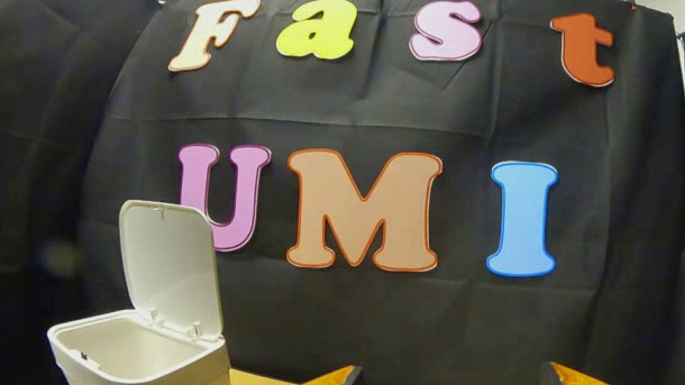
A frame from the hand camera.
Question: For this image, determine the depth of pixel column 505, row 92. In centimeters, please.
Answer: 83.1 centimeters.

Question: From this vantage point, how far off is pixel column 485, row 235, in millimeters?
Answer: Roughly 782 millimeters.

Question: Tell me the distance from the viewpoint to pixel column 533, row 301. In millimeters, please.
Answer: Looks like 718 millimeters.

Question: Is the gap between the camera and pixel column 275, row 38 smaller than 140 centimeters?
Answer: Yep

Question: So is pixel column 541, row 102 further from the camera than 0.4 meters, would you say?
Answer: Yep

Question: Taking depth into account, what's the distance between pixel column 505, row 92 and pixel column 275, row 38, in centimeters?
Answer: Around 69.7 centimeters.

